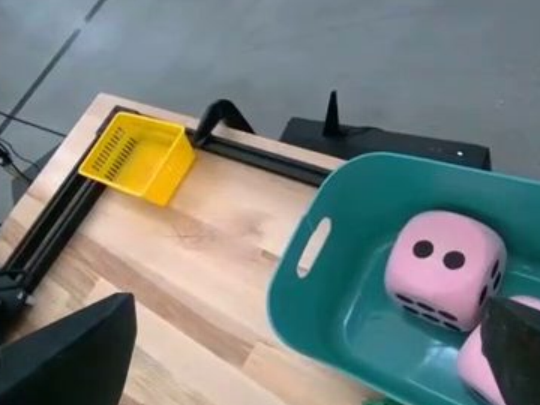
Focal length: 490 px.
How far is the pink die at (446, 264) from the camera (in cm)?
42.2
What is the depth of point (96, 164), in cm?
72.6
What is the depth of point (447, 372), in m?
0.432
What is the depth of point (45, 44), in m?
3.068
